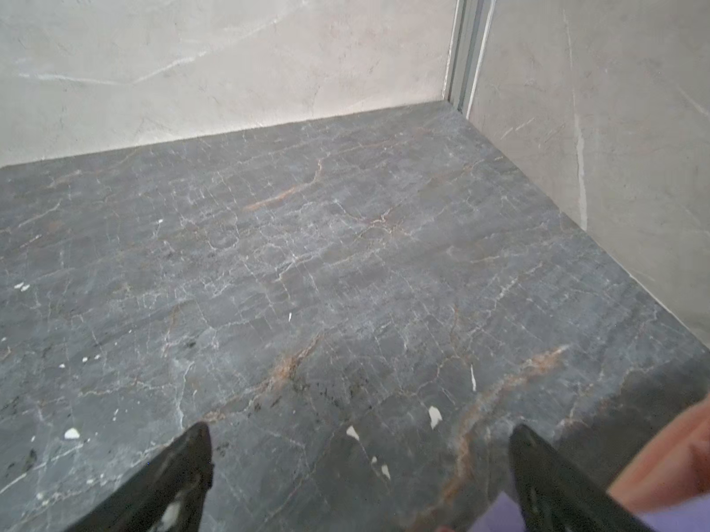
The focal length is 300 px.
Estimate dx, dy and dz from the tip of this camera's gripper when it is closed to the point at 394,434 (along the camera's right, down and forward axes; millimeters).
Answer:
(21, 37, 71)

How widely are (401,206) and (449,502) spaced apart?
0.22 m

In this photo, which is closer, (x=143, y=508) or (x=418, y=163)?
(x=143, y=508)

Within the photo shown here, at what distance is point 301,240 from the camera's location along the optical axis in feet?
0.88

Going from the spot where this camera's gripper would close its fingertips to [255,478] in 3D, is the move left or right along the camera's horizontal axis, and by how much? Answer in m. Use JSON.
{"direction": "left", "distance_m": 0.053}

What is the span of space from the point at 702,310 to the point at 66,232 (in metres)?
0.55

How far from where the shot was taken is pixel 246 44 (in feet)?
1.21

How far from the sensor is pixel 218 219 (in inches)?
11.50

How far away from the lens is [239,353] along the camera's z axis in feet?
0.66

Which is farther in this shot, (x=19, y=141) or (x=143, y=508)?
(x=19, y=141)

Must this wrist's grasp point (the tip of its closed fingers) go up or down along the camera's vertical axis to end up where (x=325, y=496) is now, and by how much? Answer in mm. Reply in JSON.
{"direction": "down", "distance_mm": 58}

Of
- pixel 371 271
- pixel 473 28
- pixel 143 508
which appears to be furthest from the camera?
pixel 473 28

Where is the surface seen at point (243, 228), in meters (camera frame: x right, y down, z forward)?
(-0.103, -0.032, 0.280)

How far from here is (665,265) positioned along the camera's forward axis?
0.25 metres

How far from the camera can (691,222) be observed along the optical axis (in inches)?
9.00

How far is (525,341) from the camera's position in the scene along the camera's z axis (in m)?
0.20

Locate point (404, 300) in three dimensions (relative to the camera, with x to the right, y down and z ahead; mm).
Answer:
(36, 24, 221)

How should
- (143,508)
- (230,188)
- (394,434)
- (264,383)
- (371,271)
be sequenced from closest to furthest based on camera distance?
(143,508)
(394,434)
(264,383)
(371,271)
(230,188)

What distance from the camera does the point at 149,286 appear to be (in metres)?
0.24

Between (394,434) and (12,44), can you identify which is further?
(12,44)

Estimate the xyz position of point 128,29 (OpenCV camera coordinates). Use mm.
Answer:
(-255, -250, 342)

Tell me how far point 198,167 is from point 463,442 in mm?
364

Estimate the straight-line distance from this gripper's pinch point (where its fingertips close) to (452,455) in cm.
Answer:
9.2

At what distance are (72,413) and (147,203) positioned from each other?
0.651ft

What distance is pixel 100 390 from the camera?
0.625 feet

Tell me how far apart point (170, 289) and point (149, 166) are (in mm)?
198

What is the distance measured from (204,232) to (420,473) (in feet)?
0.82
